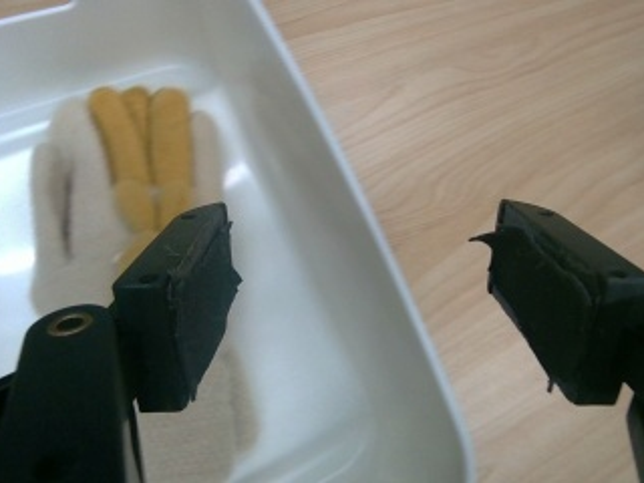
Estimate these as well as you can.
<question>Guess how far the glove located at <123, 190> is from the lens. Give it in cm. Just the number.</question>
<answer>23.5</answer>
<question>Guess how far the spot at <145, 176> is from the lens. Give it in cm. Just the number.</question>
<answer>24.2</answer>
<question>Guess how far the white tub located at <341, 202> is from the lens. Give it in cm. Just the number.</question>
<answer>26.4</answer>
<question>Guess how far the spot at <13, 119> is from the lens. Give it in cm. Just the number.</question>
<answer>24.0</answer>
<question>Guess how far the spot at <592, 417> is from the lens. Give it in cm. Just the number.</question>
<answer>25.4</answer>
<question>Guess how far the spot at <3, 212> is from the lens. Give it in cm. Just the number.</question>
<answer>22.8</answer>
